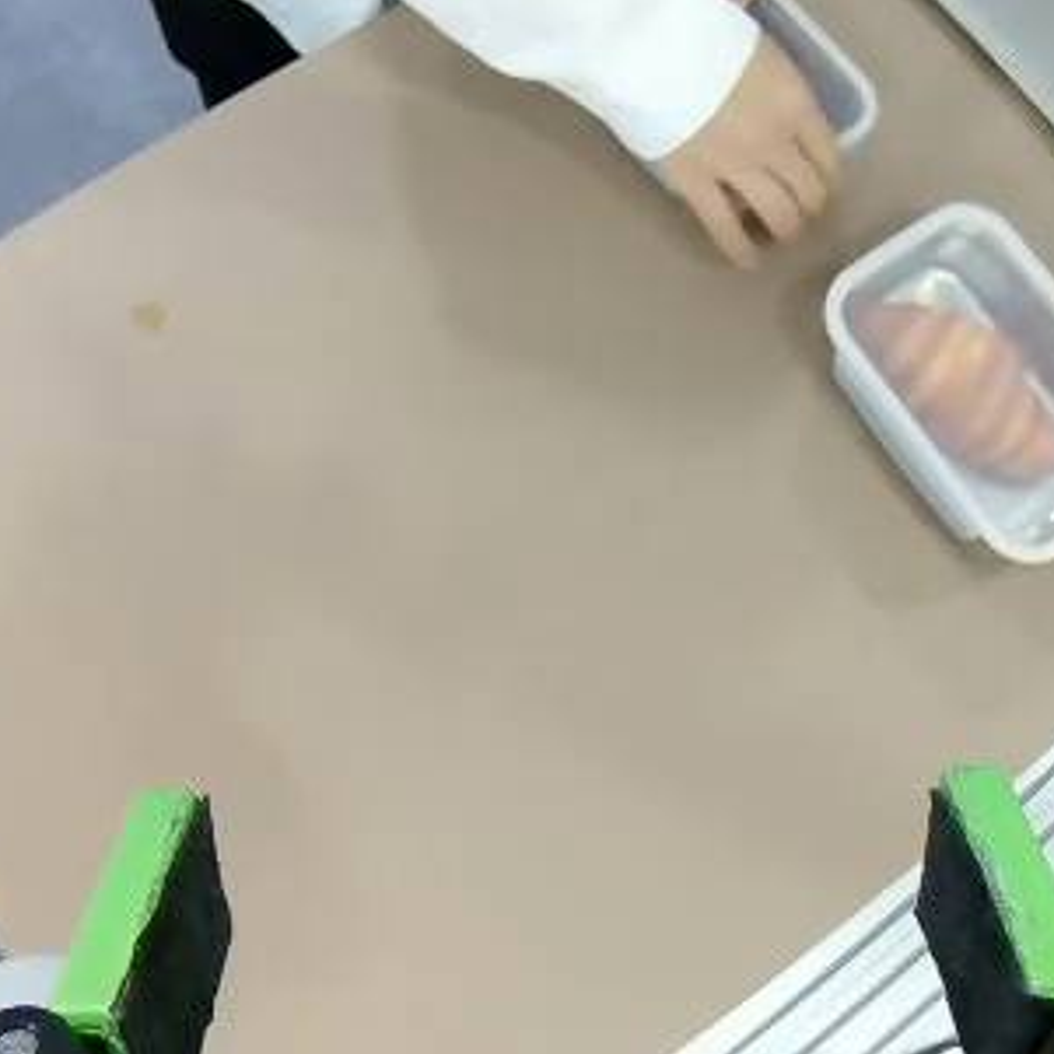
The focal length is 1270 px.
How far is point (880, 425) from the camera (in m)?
0.694
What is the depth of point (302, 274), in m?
0.714
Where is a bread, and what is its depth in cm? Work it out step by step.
Pixel: (961, 372)
Opposite edges: (903, 303), (1045, 476)
Size in the image = sqrt((1045 - 903)**2 + (476 - 303)**2) = 224 px
Actual size ~ 13.0 cm
Depth = focal length * actual size / size in the image = 1270 * 13.0 / 224 = 73.7 cm
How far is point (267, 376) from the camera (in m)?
0.691
